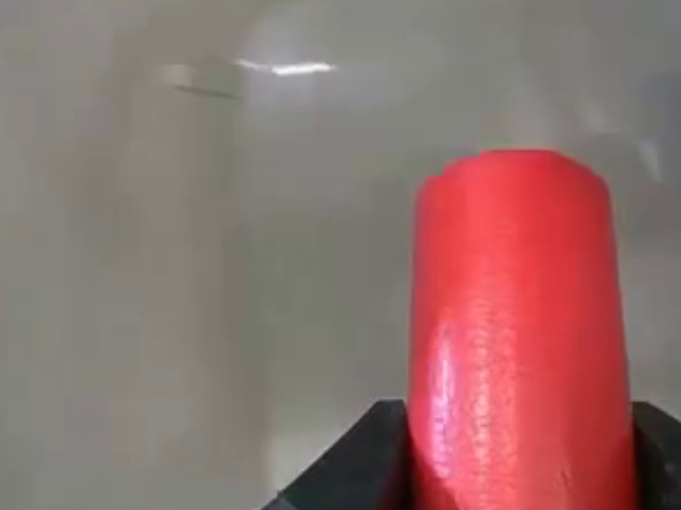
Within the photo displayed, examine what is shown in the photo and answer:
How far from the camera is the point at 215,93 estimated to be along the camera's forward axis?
0.583ft

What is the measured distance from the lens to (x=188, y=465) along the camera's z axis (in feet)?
0.57

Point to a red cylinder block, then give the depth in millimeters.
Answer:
[518, 342], 81 millimeters

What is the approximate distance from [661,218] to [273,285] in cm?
8.8

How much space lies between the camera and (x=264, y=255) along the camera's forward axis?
0.585 feet

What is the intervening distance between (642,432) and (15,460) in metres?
0.11

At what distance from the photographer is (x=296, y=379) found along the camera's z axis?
17.9 cm

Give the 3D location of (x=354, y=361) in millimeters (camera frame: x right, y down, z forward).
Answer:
(4, 24, 172)

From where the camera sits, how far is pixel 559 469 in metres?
0.07

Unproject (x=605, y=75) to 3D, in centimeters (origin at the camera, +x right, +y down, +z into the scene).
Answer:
(5.1, -3.5, 14.0)

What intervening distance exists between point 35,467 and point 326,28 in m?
0.10

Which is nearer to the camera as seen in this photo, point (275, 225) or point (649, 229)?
point (649, 229)

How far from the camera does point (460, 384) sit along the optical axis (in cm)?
8.1

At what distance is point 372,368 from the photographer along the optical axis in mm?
170

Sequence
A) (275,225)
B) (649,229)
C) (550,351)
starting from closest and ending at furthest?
(550,351) → (649,229) → (275,225)

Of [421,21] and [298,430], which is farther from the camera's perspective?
[298,430]

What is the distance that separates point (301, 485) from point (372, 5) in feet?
0.37

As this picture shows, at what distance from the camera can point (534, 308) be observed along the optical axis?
8.2cm
